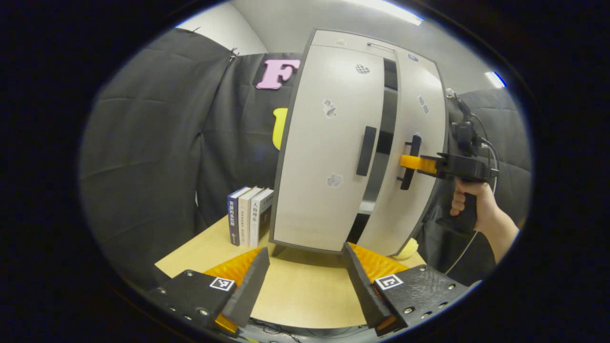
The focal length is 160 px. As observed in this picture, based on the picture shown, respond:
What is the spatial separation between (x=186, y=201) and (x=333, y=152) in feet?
3.267

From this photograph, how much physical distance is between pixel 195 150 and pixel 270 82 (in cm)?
72.2

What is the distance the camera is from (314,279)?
45.3 centimetres

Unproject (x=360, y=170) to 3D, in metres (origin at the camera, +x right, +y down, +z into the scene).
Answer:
(0.152, -0.009, 0.387)

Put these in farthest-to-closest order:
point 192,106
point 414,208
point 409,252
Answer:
point 192,106 → point 409,252 → point 414,208

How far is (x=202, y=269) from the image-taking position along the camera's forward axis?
1.197ft

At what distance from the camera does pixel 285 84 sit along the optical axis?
0.818 meters

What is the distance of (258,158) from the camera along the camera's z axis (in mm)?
924

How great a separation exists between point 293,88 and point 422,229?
1.219 m

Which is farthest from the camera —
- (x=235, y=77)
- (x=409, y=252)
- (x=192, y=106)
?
(x=235, y=77)

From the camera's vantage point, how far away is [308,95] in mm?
389

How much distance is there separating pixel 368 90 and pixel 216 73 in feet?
3.507

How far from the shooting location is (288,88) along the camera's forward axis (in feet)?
2.701

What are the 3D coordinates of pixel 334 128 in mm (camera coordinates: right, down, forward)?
(84, -142, 402)

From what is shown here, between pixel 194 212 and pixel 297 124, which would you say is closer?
pixel 297 124

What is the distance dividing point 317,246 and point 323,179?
0.295 m

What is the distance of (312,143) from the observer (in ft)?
1.379

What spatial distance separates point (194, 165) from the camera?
0.826 meters

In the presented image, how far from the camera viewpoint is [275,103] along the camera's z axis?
849 millimetres

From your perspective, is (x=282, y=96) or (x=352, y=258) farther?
(x=282, y=96)

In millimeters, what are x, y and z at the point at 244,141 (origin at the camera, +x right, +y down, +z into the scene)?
(-386, -231, 912)

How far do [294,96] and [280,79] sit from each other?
2.068 ft

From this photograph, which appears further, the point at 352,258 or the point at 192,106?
the point at 192,106
